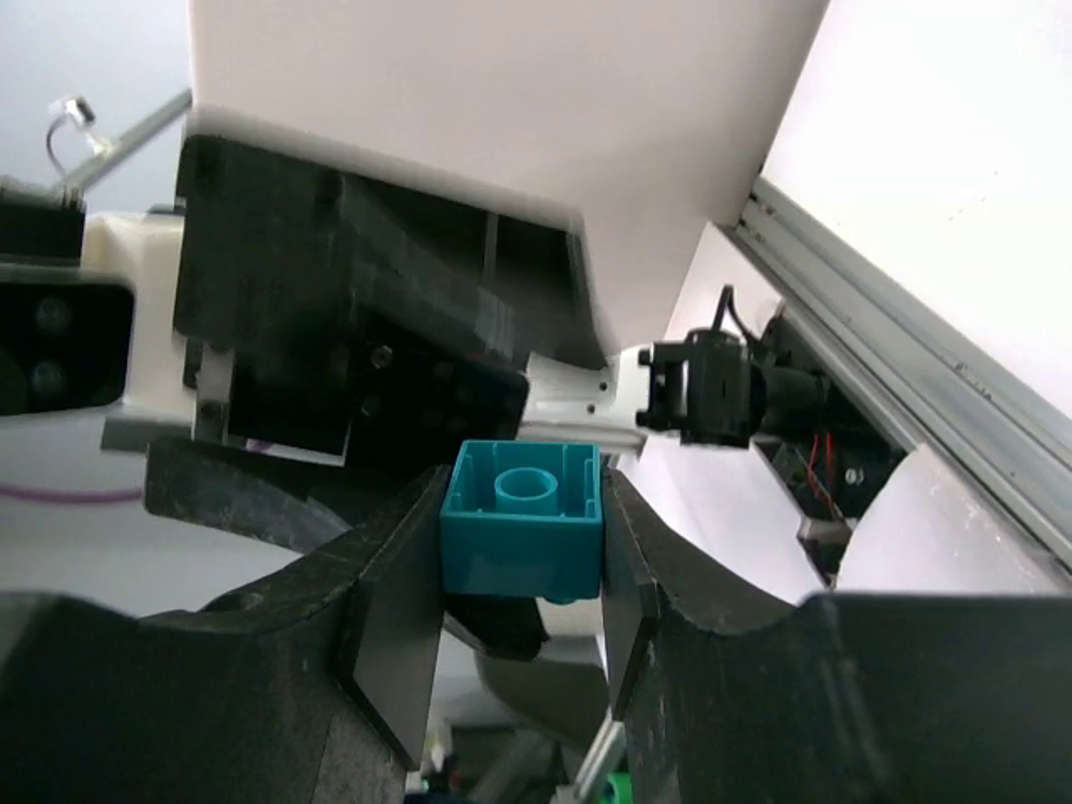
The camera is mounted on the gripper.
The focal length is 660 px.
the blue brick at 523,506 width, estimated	29 mm
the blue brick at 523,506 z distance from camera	125 mm
